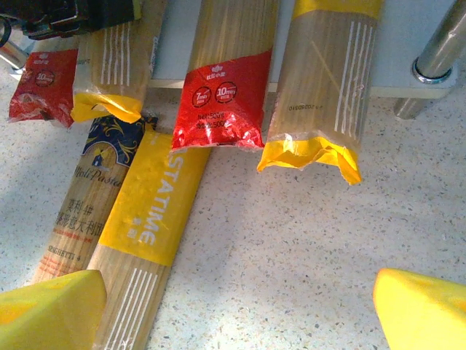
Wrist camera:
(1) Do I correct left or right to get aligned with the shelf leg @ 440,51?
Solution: right
